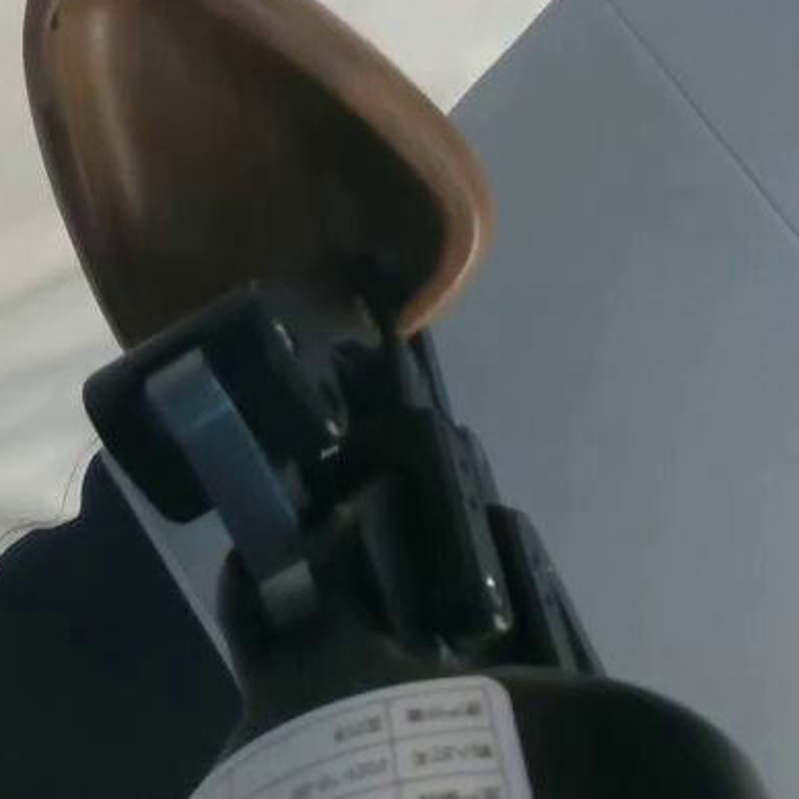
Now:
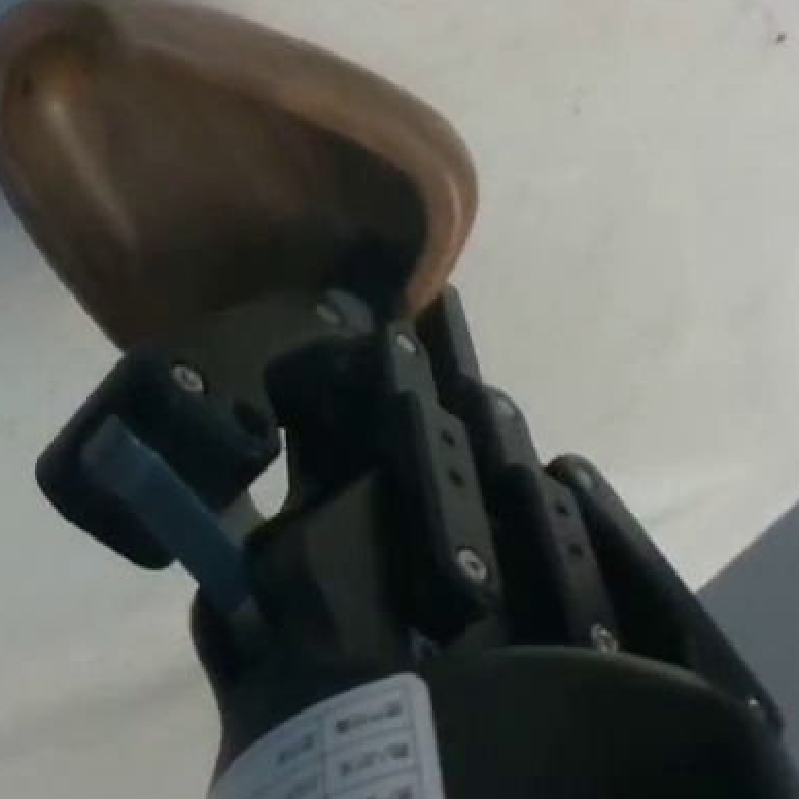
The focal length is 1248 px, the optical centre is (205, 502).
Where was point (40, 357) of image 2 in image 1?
out of view
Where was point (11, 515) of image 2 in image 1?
out of view
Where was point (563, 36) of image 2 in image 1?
out of view
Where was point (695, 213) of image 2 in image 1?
out of view
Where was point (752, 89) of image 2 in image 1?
out of view
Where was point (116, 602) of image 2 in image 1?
out of view
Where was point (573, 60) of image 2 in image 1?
out of view
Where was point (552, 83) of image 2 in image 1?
out of view
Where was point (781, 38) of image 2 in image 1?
out of view
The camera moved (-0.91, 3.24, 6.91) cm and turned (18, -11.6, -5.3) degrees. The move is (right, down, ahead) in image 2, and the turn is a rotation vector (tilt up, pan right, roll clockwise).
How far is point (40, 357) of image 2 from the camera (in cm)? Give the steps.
In image 1: out of view, so can't triangulate
Estimated depth ≈ 33.7 cm
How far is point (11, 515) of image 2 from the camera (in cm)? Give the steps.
In image 1: out of view, so can't triangulate
Estimated depth ≈ 38.1 cm
